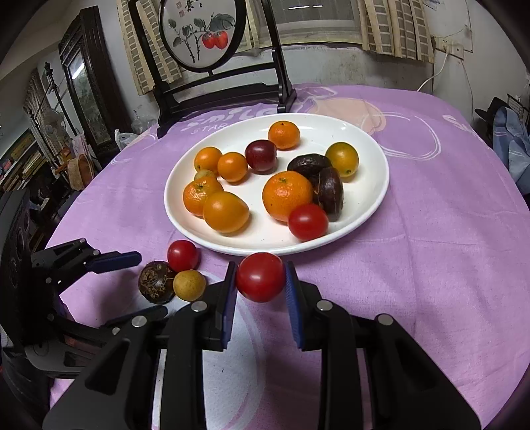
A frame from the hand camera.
Suppose the gripper picks items starting from the bottom of the frame and working up. Which of the red tomato at (x=260, y=275) or the dark wrinkly fruit at (x=330, y=193) does it pick second?
Answer:
the dark wrinkly fruit
Would the purple cloth at (x=426, y=256) sit on the left once the photo is rotated through 180 degrees?
Answer:
yes
For a time-of-flight sensor at the lens, would the dark wrinkly fruit at (x=330, y=193) or the red tomato at (x=260, y=275) return its echo earlier? Answer the dark wrinkly fruit at (x=330, y=193) or the red tomato at (x=260, y=275).
Answer:
the red tomato
